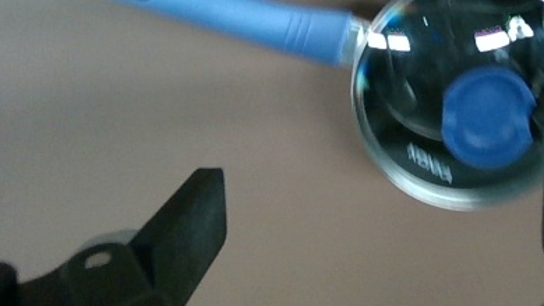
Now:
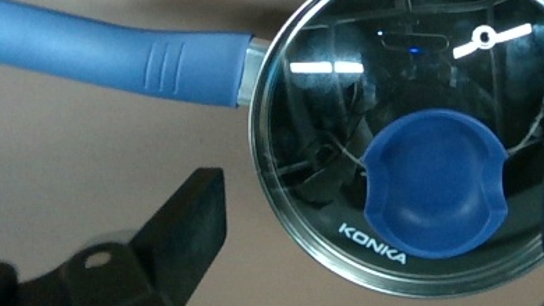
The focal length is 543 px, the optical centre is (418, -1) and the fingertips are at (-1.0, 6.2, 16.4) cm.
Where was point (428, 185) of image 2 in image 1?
[483, 118]
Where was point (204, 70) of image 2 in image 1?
[322, 37]
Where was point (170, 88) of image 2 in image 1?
[300, 49]
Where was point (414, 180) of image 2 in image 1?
[474, 114]
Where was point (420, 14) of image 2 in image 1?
[476, 10]
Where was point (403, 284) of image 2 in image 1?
[449, 196]
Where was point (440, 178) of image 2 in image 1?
[490, 113]
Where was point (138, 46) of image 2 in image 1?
[283, 17]
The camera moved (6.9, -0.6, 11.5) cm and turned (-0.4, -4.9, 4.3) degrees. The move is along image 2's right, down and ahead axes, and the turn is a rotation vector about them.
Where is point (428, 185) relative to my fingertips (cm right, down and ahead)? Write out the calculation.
Match in image 1: (483, 118)
Lens distortion: small
Without the rotation = (483, 118) rotated by (0.4, 4.9, -4.3) degrees = (539, 109)
Disparity in x = 539 - 428 = 111 px
Pixels from centre = 539 - 418 = 121 px
Depth = (focal length * move right - pixels from centre * move ahead) / disparity = (543 * 6.9 - 121 * 11.5) / 111 = (3746.7 - 1391.5) / 111 = 2355.2 / 111 = 21.2 cm
Right of the camera = (x - centre x) * depth / focal length = (428 - 418) * 21.2 / 543 = 0.4 cm
Down from the camera = (y - centre y) * depth / focal length = (185 - (-1)) * 21.2 / 543 = 7.3 cm
From the fingertips = (right, down, depth) - fingertips = (0.4, 7.3, 21.2) - (-1.0, 6.2, 16.4) = (1.4, 1.1, 4.8) cm
If I closed now, would that point be between the fingertips? no
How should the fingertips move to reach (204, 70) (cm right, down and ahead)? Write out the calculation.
Match in image 1: (322, 37)
Lens distortion: small
Without the rotation = (322, 37) rotated by (0.4, 4.9, -4.3) degrees = (372, 38)
Disparity in x = 372 - 204 = 168 px
Pixels from centre = 372 - 418 = -46 px
Depth = (focal length * move right - pixels from centre * move ahead) / disparity = (543 * 6.9 - (-46) * 11.5) / 168 = (3746.7 - (-529)) / 168 = 4275.7 / 168 = 25.5 cm
Right of the camera = (x - centre x) * depth / focal length = (204 - 418) * 25.5 / 543 = -10.0 cm
Down from the camera = (y - centre y) * depth / focal length = (70 - (-1)) * 25.5 / 543 = 3.3 cm
From the fingertips = (right, down, depth) - fingertips = (-10.0, 3.3, 25.5) - (-1.0, 6.2, 16.4) = (-9.0, -2.9, 9.1) cm
If I closed now, would that point be between the fingertips? no
